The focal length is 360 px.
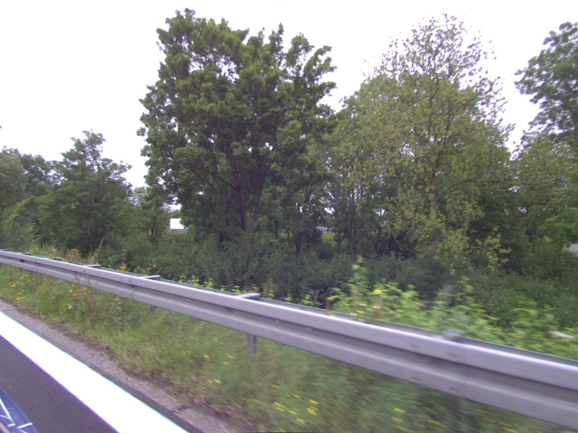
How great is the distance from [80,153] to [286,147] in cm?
2605

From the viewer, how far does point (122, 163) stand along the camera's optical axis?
3292 cm

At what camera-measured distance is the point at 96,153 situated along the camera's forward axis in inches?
1183

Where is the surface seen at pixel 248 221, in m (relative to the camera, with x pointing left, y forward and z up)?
(1.42, 12.50, -0.17)

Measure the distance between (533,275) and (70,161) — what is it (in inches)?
1508

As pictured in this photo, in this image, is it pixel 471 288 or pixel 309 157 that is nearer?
pixel 309 157

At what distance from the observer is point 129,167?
31.6m

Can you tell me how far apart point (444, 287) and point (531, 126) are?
8356 millimetres

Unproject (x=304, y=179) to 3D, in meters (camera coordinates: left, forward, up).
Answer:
(-0.52, 11.94, 1.18)

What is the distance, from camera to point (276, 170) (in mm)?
13773

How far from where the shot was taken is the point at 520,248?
34.0m

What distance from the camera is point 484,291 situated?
63.1 ft

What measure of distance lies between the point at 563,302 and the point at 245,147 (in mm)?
22647

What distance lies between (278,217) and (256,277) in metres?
12.5

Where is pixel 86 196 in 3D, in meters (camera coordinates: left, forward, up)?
(15.63, 27.50, 1.48)

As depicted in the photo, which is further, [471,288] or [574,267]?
[574,267]

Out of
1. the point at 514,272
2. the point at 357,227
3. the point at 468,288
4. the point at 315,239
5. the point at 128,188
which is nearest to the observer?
the point at 468,288

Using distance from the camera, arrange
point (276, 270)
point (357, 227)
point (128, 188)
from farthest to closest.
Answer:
point (357, 227) → point (128, 188) → point (276, 270)

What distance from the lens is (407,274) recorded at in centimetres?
2343

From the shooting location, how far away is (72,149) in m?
29.1

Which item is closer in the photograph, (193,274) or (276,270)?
(276,270)

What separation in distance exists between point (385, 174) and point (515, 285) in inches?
616

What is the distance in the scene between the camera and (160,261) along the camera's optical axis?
4273 cm
